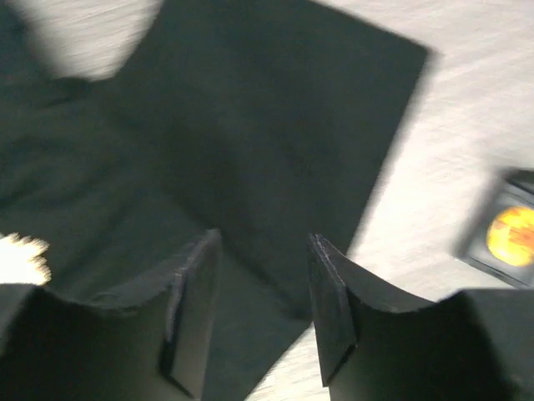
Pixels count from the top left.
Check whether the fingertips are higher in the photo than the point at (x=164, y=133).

no

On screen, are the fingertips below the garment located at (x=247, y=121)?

yes

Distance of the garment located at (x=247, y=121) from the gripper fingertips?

approximately 113 mm

